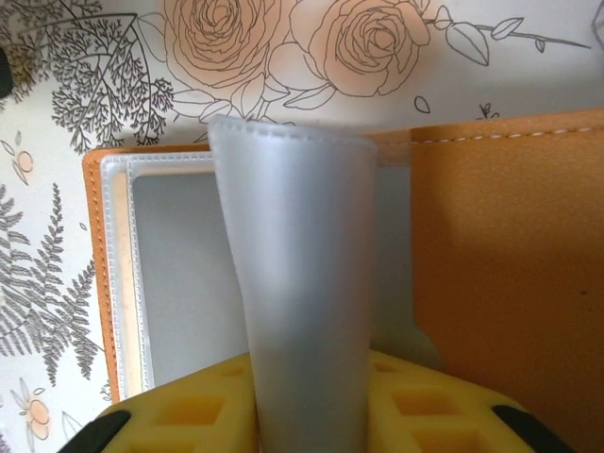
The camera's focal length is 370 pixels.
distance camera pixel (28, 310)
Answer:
About 14.1 cm from the camera.
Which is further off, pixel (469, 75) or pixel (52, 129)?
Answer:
Farther: pixel (52, 129)
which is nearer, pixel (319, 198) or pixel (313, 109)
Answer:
Pixel (319, 198) sits closer.
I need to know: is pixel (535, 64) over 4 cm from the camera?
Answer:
Yes
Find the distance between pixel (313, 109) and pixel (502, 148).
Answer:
Roughly 4.6 cm.
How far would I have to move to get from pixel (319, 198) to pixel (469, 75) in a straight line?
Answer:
~5.2 cm
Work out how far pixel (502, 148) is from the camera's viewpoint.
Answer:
It's roughly 6.9 cm from the lens.
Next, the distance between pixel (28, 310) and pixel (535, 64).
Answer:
I get 18.2 cm.
